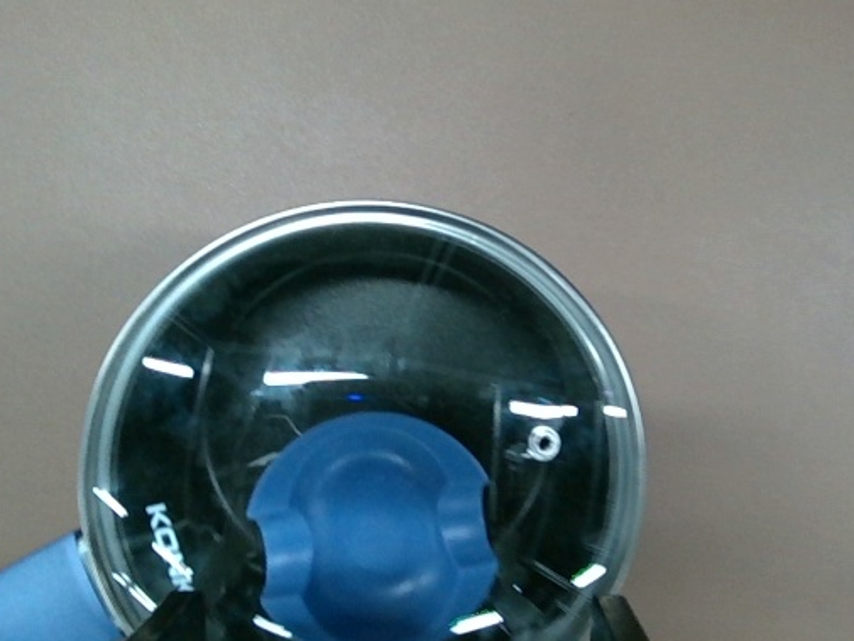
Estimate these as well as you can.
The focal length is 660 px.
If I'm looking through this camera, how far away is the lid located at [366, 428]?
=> It's roughly 16.4 centimeters from the lens.
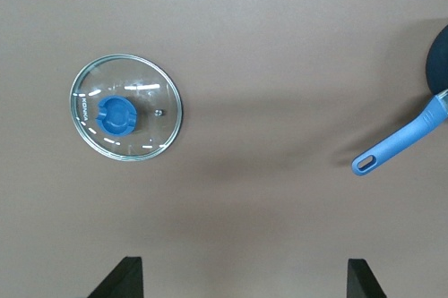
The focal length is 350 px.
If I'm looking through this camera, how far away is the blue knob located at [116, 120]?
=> It's roughly 50.6 centimeters from the lens.
